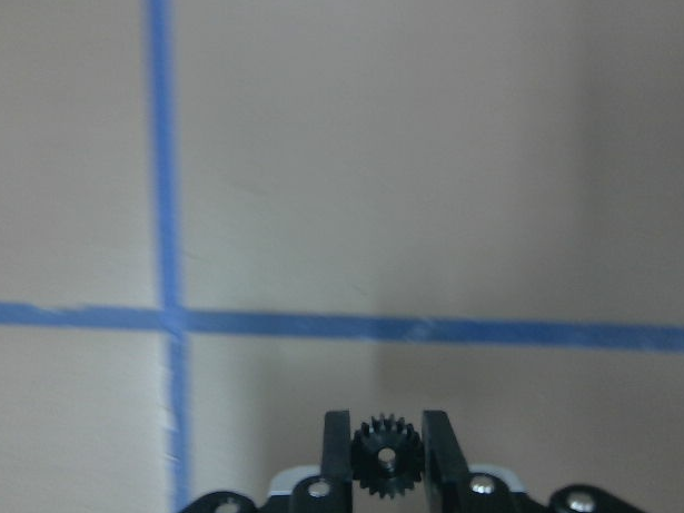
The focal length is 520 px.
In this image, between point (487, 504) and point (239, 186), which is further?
point (239, 186)

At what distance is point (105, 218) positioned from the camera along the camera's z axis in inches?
8.73

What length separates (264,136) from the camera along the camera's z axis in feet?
0.69

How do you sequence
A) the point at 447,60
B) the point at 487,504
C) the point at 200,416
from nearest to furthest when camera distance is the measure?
the point at 487,504
the point at 447,60
the point at 200,416

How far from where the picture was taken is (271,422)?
0.22 metres

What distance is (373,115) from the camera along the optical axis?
20.6 cm

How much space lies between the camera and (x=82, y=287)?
0.738 ft

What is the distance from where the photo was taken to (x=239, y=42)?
0.21m

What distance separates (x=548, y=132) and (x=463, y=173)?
0.04m

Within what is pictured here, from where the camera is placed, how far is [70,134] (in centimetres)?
22.1

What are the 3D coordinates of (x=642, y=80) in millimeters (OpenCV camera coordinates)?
(113, -66, 193)

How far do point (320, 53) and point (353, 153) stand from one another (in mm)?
41

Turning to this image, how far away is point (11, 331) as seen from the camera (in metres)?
0.23

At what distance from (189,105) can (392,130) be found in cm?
8.4

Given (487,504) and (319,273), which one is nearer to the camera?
(487,504)

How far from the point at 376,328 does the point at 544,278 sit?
6.9cm

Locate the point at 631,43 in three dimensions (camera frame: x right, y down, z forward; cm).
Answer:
(10.9, -8.0, 19.3)

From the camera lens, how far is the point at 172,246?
0.718ft

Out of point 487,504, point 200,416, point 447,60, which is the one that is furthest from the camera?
point 200,416

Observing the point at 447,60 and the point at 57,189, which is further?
the point at 57,189

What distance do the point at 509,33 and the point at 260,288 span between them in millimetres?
141

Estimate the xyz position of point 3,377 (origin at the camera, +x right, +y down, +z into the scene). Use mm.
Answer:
(-152, 55, 232)

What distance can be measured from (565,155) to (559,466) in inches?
4.87
